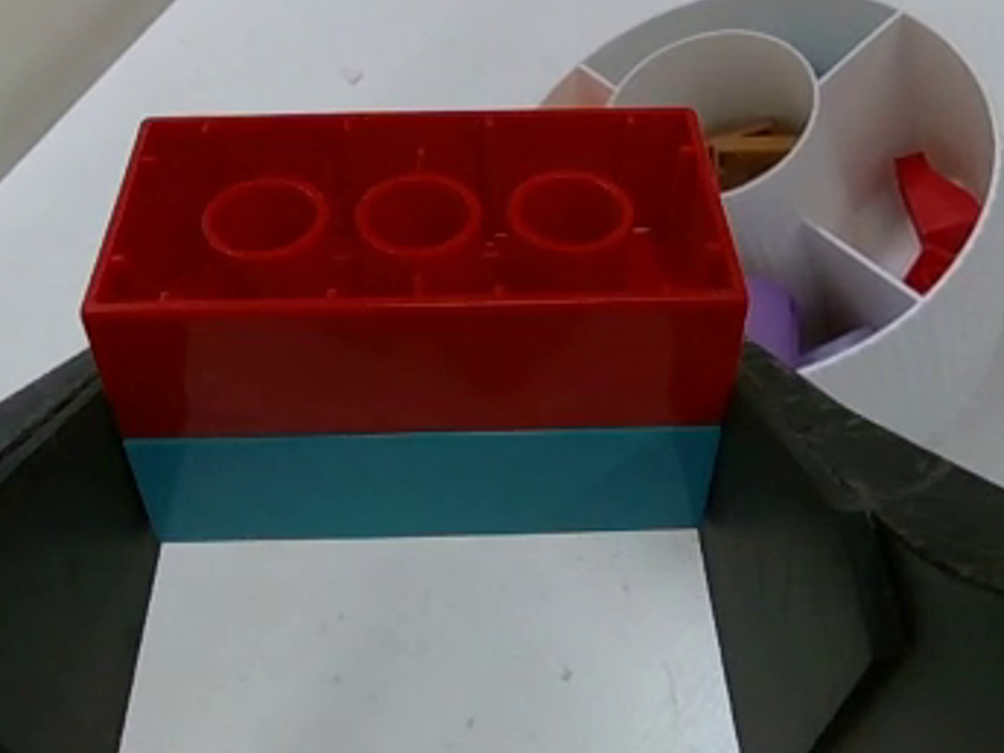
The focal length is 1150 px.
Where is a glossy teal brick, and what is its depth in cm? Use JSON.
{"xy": [544, 480], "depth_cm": 12.4}
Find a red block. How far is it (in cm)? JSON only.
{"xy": [383, 269], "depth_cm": 11.3}
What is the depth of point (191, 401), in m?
0.115
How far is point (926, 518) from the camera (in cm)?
8.2
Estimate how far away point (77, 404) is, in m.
0.112
